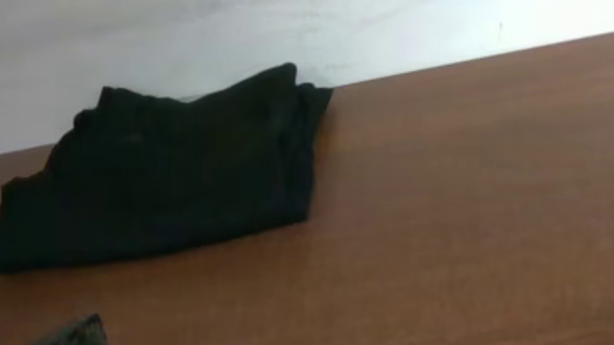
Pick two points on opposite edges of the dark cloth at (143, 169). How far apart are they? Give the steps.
Actual span ≈ 29.6 cm
Edges: (1, 189), (311, 147)
Apparent span = √((311 − 1)² + (189 − 147)²) = 313 px
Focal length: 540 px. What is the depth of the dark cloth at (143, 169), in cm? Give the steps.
Distance from the camera = focal length × actual span / apparent span = 540 × 29.6 / 313 = 51.1 cm
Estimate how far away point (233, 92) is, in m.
0.603
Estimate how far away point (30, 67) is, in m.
0.620
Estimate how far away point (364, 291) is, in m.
0.349
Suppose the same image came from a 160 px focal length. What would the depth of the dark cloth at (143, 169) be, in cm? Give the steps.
Distance from the camera = focal length × actual span / apparent span = 160 × 29.6 / 313 = 15.1 cm
